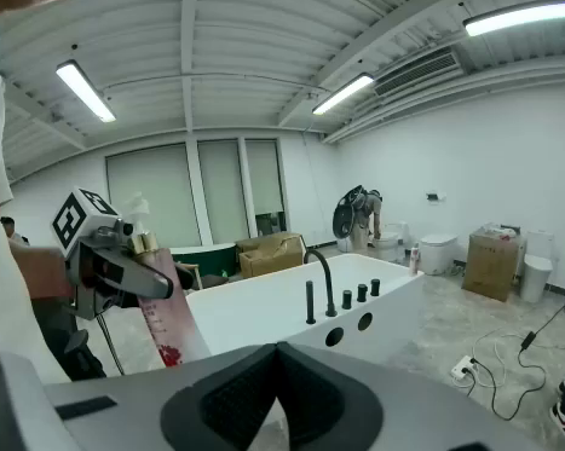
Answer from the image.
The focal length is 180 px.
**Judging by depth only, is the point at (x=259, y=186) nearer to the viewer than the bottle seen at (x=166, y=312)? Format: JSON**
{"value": false}

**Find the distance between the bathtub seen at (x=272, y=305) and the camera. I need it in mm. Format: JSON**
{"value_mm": 1137}

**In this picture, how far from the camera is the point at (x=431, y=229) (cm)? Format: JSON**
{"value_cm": 264.6}

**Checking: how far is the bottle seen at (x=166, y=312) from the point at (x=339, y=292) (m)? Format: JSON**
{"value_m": 1.259}

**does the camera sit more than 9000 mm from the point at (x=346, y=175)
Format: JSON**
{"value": false}

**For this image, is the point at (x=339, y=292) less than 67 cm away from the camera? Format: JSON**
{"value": false}

